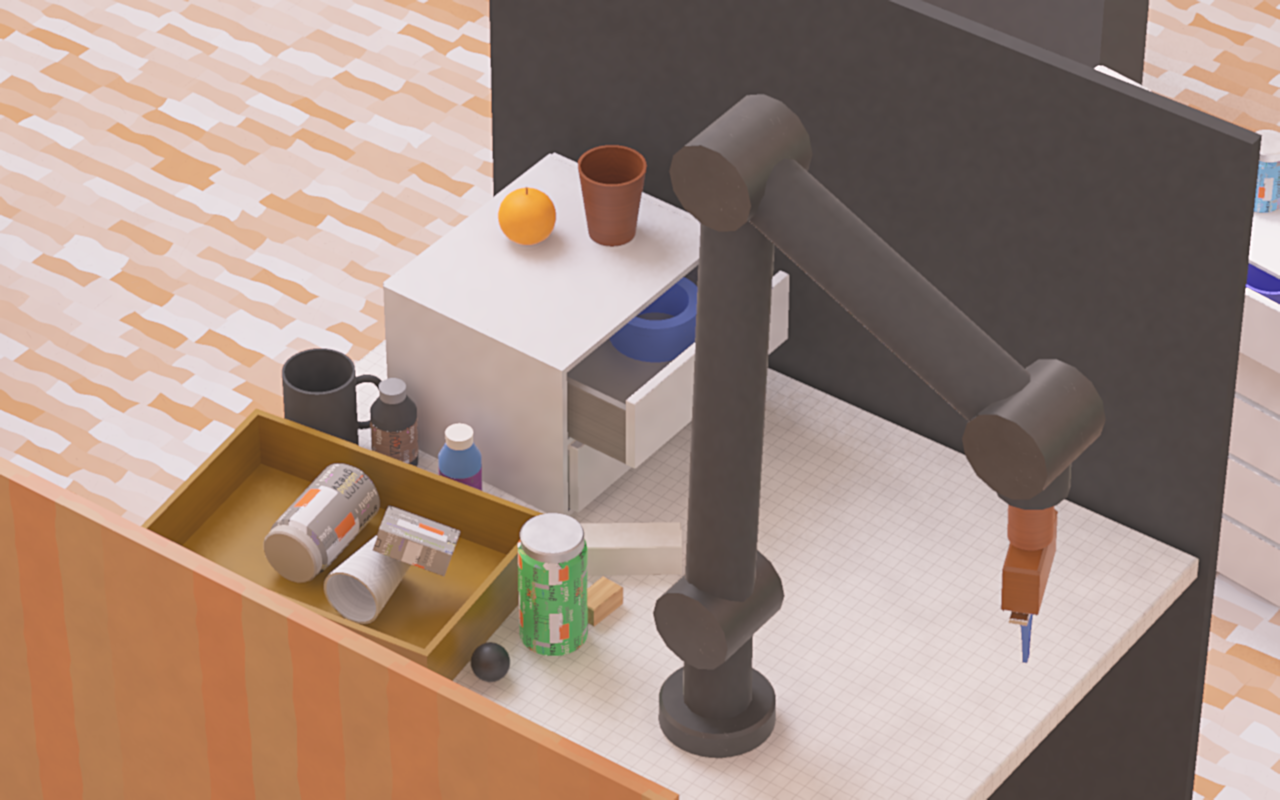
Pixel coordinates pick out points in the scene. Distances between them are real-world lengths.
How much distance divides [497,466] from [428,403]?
0.106 m

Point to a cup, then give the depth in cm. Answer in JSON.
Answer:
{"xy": [611, 193], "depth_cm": 525.3}

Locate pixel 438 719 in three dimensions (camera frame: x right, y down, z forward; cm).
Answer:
(-18.9, 29.9, 443.7)

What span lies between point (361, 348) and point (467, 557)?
1810 millimetres

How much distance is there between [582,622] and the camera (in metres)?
5.087

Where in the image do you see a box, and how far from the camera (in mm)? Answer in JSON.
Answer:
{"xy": [416, 541], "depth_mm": 5091}

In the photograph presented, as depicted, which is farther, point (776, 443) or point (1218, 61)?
point (1218, 61)

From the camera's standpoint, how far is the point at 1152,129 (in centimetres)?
494.6

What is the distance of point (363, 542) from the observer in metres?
5.242

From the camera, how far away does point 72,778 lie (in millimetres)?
4874

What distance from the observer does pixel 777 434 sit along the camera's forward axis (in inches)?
212.36

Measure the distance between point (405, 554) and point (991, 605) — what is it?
64.2 cm

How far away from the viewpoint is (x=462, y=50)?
759.6 cm

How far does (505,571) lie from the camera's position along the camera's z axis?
5.106 m

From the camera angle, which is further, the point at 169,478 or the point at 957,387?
the point at 169,478

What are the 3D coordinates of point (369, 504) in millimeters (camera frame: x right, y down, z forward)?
(-298, 115, 5220)

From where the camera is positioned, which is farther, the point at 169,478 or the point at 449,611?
the point at 169,478

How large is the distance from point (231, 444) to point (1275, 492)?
69.61 inches

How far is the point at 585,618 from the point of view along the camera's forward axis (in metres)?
5.092
